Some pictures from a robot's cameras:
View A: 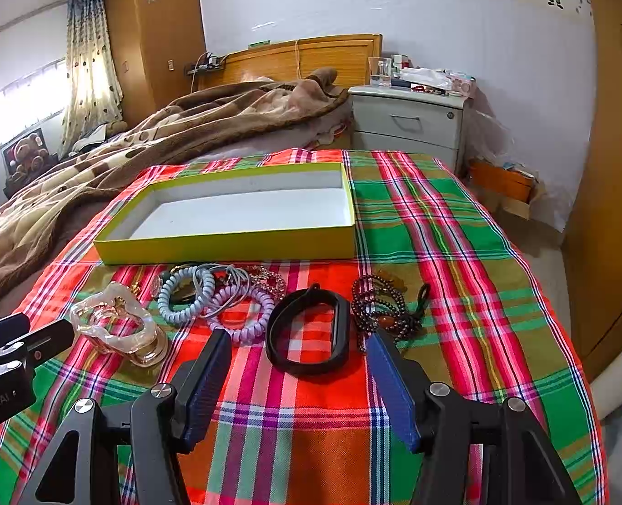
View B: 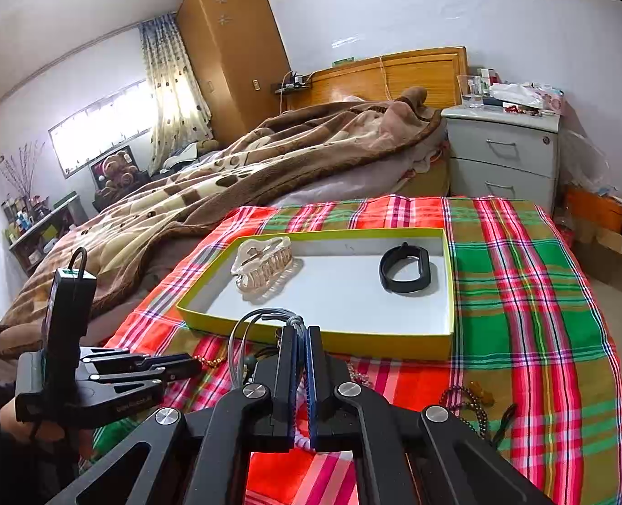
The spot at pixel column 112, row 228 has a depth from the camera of one hundred one centimetres.
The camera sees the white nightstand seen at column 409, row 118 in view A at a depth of eighty-one centimetres.
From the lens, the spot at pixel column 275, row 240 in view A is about twenty-three centimetres away.
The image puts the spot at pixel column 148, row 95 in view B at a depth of two hundred two centimetres.
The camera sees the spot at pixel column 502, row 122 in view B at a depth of sixty-two centimetres.
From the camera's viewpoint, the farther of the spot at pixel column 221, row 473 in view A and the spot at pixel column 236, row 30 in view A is the spot at pixel column 236, row 30 in view A.
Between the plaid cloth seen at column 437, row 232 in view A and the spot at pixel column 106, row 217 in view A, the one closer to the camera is the plaid cloth seen at column 437, row 232 in view A.
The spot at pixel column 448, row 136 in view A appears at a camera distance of seventy-seven centimetres.
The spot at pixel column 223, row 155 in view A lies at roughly sixty-four centimetres from the camera.
